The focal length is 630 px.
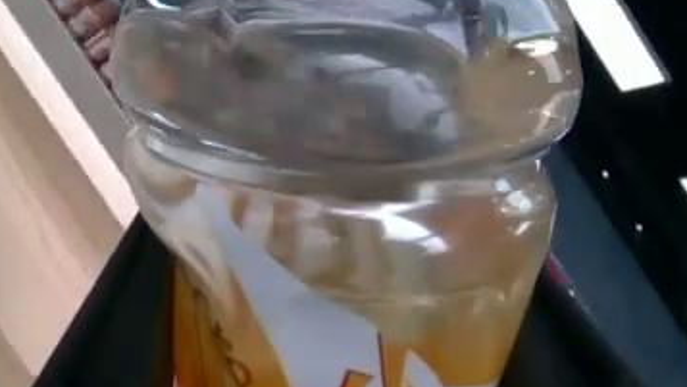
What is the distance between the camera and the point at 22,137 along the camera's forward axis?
46.5 cm

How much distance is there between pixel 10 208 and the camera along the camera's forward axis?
46.8 cm

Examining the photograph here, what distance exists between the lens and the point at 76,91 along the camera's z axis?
0.389 m

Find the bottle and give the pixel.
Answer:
[351, 172]

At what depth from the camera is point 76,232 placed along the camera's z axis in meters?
0.469

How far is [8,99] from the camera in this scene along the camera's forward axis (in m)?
0.462

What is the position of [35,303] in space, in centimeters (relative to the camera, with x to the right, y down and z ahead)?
(-24.4, 8.7, 47.1)

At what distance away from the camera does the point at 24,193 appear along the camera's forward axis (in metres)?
0.468

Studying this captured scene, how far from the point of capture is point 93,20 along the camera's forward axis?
5.576ft

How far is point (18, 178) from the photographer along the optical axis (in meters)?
0.467
